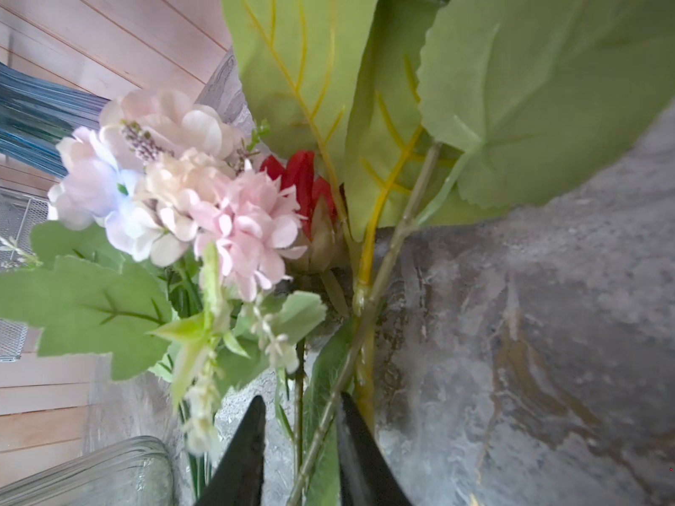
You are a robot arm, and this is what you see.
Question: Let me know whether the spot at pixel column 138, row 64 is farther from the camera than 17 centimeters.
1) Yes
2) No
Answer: 1)

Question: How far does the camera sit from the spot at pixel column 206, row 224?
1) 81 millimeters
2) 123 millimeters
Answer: 1)

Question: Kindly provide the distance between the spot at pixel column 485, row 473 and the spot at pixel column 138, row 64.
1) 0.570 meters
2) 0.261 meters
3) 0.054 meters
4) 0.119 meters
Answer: 1)

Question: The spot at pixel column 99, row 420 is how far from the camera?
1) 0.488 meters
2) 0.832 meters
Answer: 1)

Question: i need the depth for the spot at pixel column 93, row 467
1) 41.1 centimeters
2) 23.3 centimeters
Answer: 2)

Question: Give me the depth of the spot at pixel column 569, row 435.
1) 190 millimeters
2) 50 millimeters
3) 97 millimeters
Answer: 3)

